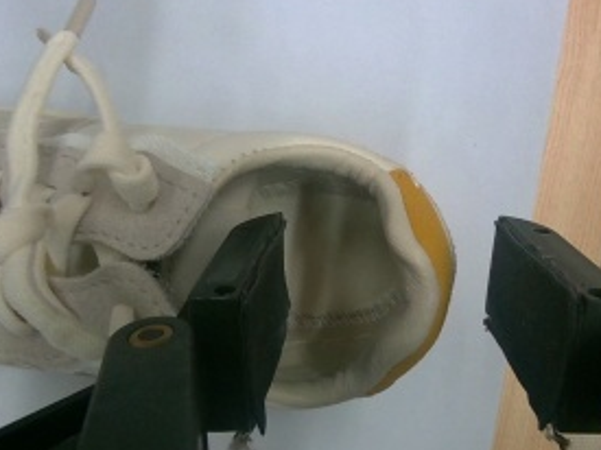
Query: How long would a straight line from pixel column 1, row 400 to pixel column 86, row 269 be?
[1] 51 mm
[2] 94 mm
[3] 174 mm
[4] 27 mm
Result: 2
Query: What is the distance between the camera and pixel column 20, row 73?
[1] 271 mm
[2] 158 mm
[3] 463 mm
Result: 2
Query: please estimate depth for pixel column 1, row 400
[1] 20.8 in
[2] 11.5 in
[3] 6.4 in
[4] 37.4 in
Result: 3
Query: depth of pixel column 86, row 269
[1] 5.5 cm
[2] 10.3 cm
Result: 2
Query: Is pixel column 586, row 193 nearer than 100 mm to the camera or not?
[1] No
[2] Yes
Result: 1
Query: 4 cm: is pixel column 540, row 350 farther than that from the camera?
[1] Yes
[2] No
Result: 1
